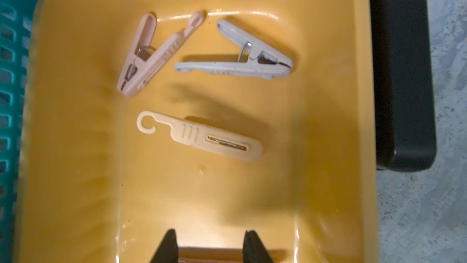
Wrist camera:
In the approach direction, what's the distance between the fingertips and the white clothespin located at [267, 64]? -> 0.089 m
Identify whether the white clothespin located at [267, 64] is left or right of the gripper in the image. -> Right
